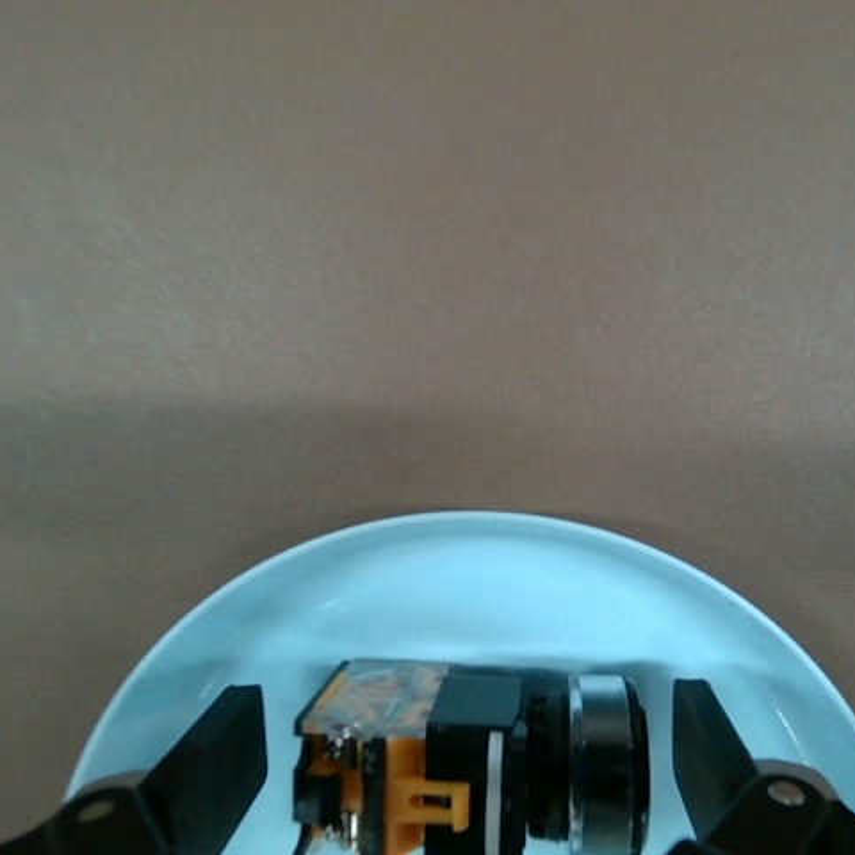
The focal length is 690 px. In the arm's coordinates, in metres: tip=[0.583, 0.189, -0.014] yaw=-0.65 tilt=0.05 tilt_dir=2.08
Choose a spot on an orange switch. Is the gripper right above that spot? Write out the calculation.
Orange switch: at (476, 759)
Where the gripper would land: (473, 696)
Gap right in the image ≈ 0.005 m
Gap up in the image ≈ 0.006 m (measured parallel to the ground, though from here the point appears below the landing spot)
Image right, in the arm's axes = (cos(yaw), sin(yaw)) = (cos(-0.65), sin(-0.65)) = (0.796, -0.605)
Image up, in the arm's axes = (-sin(yaw), cos(yaw)) = (0.605, 0.796)
Move = gap right × image right + gap up × image up = 0.005 × (0.796, -0.605) + 0.006 × (0.605, 0.796) = (0.008, 0.002) m
Goal = tip + move = (0.583, 0.189) + (0.008, 0.002) = (0.591, 0.191) m
Distance to move = √(0.008² + 0.002²) = 0.008 m
Lined up (within 0.02 m)? 0.008 < 0.02, so yes
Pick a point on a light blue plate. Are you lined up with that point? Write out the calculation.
Light blue plate: at (476, 570)
Where the gripper would land: (473, 696)
Gap right in the image ≈ 0.002 m
Gap up in the image ≈ 0.033 m
Image right, in the arm's axes = (cos(yaw), sin(yaw)) = (cos(-0.65), sin(-0.65)) = (0.796, -0.605)
Image up, in the arm's axes = (-sin(yaw), cos(yaw)) = (0.605, 0.796)
Move = gap right × image right + gap up × image up = 0.002 × (0.796, -0.605) + 0.033 × (0.605, 0.796) = (0.022, 0.025) m
Goal = tip + move = (0.583, 0.189) + (0.022, 0.025) = (0.605, 0.214) m
Distance to move = √(0.022² + 0.025²) = 0.033 m
Lined up (within 0.02 m)? 0.033 ≥ 0.02, so no
